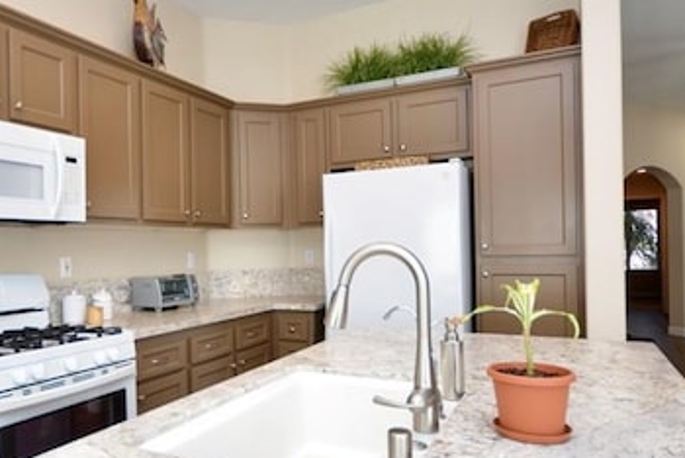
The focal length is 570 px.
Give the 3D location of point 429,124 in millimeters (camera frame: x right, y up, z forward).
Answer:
(500, 628, 3596)

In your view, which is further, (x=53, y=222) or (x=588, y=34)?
(x=588, y=34)

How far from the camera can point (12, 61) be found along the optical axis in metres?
2.23

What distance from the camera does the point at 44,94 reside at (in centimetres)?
239

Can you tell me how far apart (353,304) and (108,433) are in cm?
233

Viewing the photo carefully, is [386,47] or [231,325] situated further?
[386,47]

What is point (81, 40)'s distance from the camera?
2.58 m

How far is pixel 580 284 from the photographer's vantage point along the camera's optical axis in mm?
3084

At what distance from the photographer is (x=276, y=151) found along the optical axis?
4.00 meters

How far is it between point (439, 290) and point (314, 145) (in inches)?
55.9

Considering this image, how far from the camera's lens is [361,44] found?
13.9 ft

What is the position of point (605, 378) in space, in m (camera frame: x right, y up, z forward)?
(0.62, -0.36, 1.47)

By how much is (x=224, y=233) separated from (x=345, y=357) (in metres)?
2.65

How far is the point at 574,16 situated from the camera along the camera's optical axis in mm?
3417

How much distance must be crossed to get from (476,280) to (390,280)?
1.58 ft

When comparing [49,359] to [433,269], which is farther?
[433,269]

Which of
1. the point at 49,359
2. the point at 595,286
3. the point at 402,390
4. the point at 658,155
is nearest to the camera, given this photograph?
the point at 402,390

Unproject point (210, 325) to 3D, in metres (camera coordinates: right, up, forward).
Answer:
(-0.73, -0.53, 3.04)

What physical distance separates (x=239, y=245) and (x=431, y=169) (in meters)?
1.66

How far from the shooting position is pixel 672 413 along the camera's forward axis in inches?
47.0

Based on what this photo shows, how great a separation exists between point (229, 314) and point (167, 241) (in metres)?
0.80

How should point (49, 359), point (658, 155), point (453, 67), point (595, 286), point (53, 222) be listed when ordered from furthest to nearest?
point (658, 155), point (453, 67), point (595, 286), point (53, 222), point (49, 359)

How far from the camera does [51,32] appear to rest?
95.4 inches
